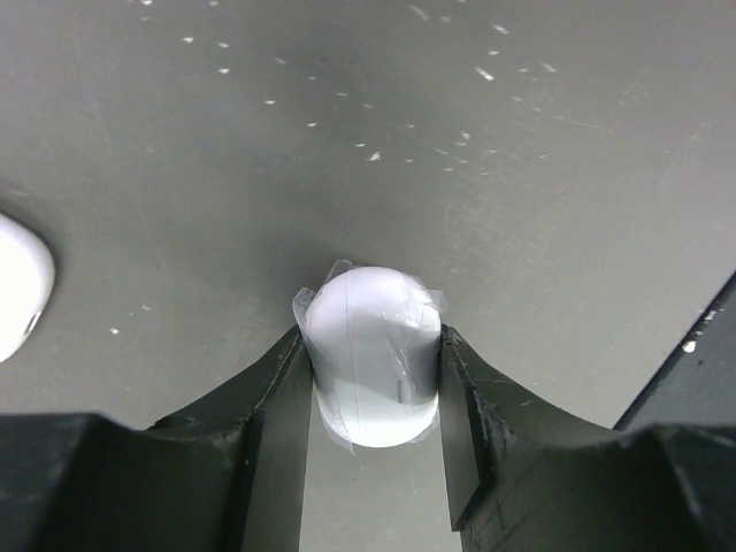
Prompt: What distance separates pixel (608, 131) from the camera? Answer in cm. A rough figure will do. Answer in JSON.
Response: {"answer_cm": 14}

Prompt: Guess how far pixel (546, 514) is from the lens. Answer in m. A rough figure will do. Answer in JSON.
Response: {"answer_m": 0.06}

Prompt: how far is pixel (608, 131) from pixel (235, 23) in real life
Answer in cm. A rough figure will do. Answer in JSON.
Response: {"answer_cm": 12}

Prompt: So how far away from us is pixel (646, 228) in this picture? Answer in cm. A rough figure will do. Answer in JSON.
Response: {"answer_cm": 15}

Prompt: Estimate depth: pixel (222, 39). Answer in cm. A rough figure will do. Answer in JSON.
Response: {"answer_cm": 13}

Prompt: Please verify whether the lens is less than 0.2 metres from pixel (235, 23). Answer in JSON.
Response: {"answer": true}

